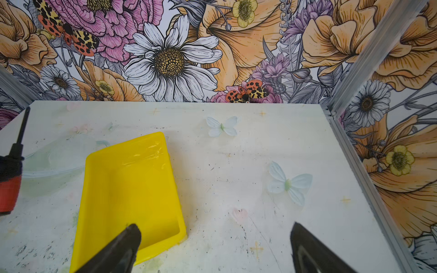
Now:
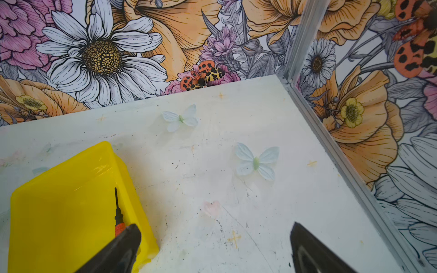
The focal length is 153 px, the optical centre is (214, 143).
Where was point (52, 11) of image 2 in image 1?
[145, 22]
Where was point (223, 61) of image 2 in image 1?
[271, 83]
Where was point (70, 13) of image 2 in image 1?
[157, 25]
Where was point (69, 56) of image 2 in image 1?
[144, 57]
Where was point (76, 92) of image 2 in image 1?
[139, 85]
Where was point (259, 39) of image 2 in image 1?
[311, 69]
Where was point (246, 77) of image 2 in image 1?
[289, 101]
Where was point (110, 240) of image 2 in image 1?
[148, 216]
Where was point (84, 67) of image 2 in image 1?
[153, 67]
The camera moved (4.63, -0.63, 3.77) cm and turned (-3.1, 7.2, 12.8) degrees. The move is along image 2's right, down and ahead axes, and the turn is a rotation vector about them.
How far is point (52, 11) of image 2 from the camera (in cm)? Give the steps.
In image 1: (145, 22)
Lens distortion: small, but non-square pixels can throw off triangulation
Depth by eye ≈ 32.8 cm
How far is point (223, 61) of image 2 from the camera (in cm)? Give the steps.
In image 1: (271, 83)
Lens distortion: small, but non-square pixels can throw off triangulation
Depth by eye ≈ 48.2 cm
